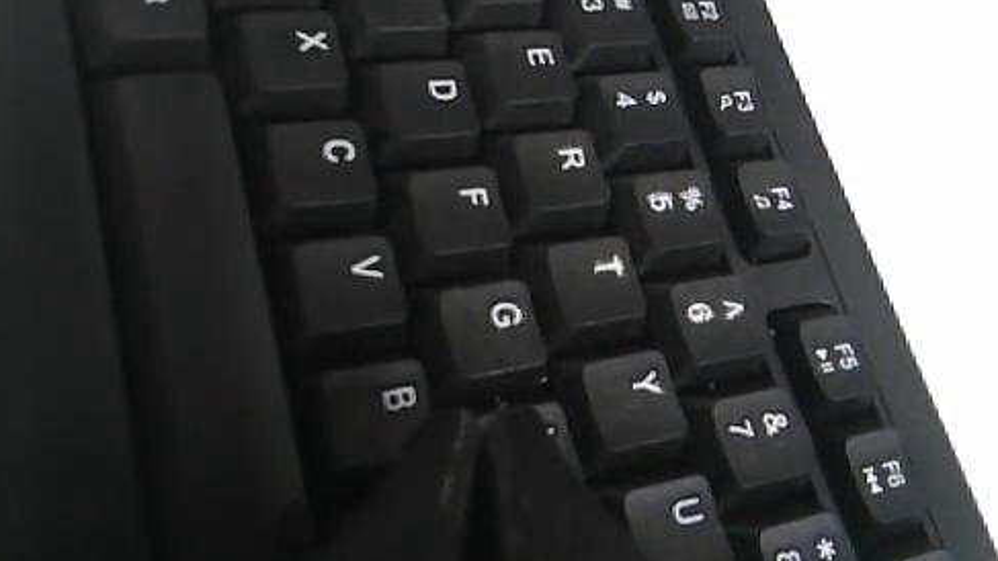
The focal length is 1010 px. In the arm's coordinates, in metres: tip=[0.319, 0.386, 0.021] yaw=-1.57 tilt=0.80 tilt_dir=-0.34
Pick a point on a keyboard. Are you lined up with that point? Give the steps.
Keyboard: pixel (351, 117)
Spot straight below the gripper: (449, 540)
Gap right in the picture ≈ -0.015 m
Gap up in the picture ≈ 0.062 m
Picture right, in the arm's axes = (cos(yaw), sin(yaw)) = (cos(-1.57), sin(-1.57)) = (0.001, -1.000)
Picture up, in the arm's axes = (-sin(yaw), cos(yaw)) = (1.000, 0.001)
Move = gap right × picture right + gap up × picture up = -0.015 × (0.001, -1.000) + 0.062 × (1.000, 0.001) = (0.062, 0.015) m
New position = tip + move = (0.319, 0.386) + (0.062, 0.015) = (0.381, 0.401) m
Length of the move = √(0.062² + 0.015²) = 0.064 m
Lined up (within 0.02 m)? 0.064 ≥ 0.02, so no
